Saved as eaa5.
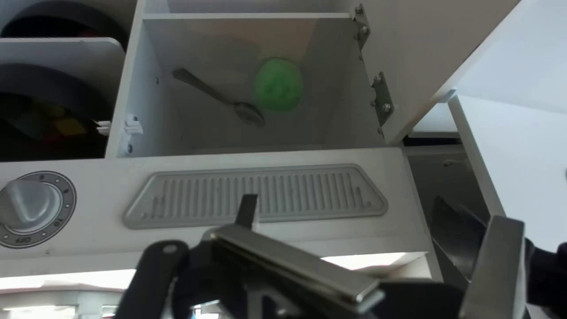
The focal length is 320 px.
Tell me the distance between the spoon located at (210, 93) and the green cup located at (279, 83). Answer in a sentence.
The distance separating the spoon located at (210, 93) and the green cup located at (279, 83) is roughly 0.112 metres.
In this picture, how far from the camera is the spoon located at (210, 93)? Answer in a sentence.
The spoon located at (210, 93) sits 0.449 metres from the camera.
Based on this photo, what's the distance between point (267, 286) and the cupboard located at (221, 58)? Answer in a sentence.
distance from point (267, 286) to the cupboard located at (221, 58) is roughly 0.356 metres
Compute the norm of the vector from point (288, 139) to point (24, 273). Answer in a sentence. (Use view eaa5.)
Point (288, 139) and point (24, 273) sit about 0.410 metres from each other.
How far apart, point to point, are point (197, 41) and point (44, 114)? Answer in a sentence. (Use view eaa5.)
The distance of point (197, 41) from point (44, 114) is about 0.214 metres.
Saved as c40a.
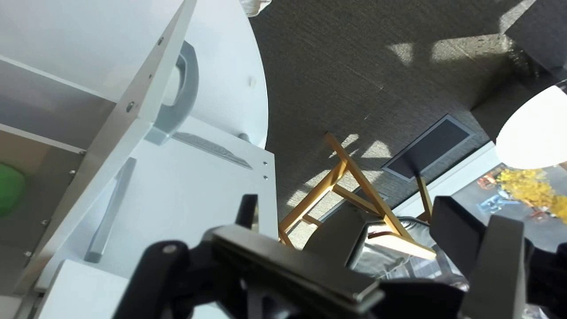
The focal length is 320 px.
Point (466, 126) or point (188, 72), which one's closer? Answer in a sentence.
In the depth comparison of point (188, 72) and point (466, 126), the closer one is point (188, 72).
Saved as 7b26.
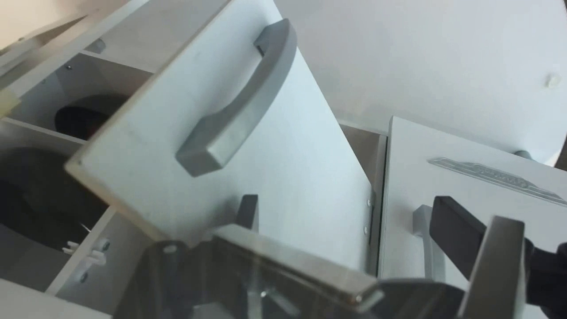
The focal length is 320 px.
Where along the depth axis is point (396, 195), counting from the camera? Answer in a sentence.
The camera sees point (396, 195) at a depth of 0.315 metres.
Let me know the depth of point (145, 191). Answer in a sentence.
The estimated depth of point (145, 191) from the camera is 0.107 metres.
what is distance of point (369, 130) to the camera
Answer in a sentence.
The distance between the lens and point (369, 130) is 0.409 metres.
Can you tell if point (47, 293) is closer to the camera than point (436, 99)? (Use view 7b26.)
Yes.
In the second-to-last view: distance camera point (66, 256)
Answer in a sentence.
Point (66, 256) lies at roughly 0.289 metres from the camera.
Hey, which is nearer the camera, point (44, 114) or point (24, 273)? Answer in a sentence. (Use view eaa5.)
From the camera's viewpoint, the closer of point (44, 114) and point (24, 273) is point (24, 273).
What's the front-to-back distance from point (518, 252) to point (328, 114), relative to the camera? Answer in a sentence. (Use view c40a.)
The range offset of point (328, 114) beyond point (518, 252) is 1.385 metres.
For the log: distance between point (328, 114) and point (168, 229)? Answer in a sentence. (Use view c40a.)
Measured in 3D, the distance from point (328, 114) to point (168, 229) is 1.194 metres.
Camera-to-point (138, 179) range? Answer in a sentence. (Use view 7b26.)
The range from the camera to point (138, 179) is 0.105 metres.
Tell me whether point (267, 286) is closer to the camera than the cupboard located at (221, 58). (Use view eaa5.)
Yes.
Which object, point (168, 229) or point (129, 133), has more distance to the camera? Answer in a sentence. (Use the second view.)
From the camera's viewpoint, the farther of point (168, 229) and point (129, 133) is point (168, 229).
